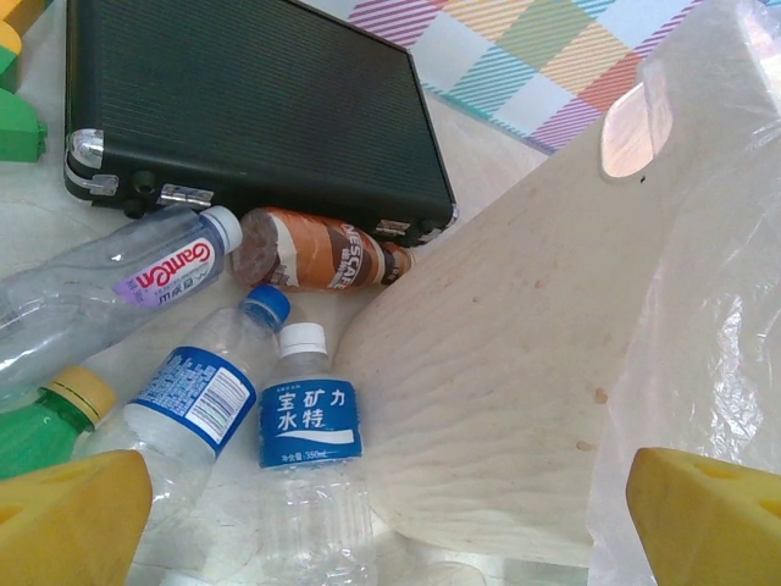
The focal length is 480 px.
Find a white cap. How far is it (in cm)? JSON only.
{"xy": [221, 216], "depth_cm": 31.3}
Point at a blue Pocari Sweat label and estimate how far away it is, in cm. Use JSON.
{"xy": [199, 390], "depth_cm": 24.9}
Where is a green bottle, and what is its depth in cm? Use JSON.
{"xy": [39, 434], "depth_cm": 21.4}
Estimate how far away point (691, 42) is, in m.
0.174
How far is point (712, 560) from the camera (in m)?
0.071
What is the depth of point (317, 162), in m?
0.349
